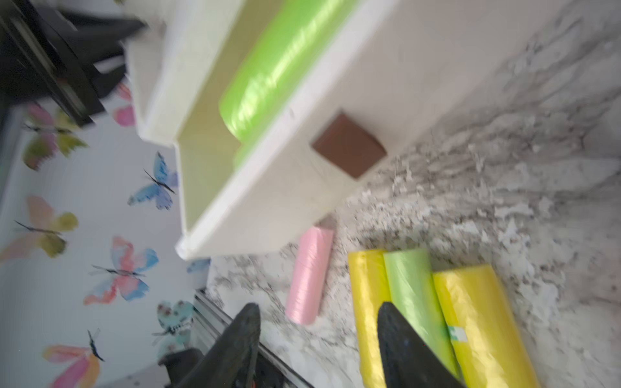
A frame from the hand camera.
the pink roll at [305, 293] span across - 4.6 centimeters.
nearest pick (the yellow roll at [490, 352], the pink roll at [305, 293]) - The yellow roll.
